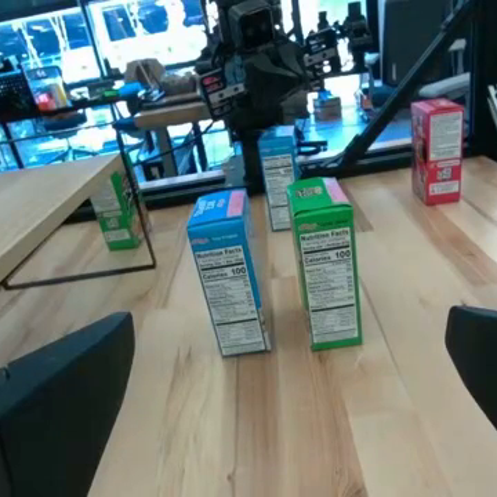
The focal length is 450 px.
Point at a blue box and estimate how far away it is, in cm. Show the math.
Position in the image: (228, 271)
Edges: (214, 193), (238, 354)
Apparent size = √((238 - 214)² + (354 - 193)²) = 163 px
Actual size ≈ 14.1 cm
Distance from the camera = focal length × actual size / apparent size = 450 × 14.1 / 163 = 38.9 cm
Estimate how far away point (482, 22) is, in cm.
69.1
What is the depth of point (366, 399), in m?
0.33
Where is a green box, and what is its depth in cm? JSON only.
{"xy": [326, 262], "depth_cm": 34.1}
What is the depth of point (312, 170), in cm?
78.1
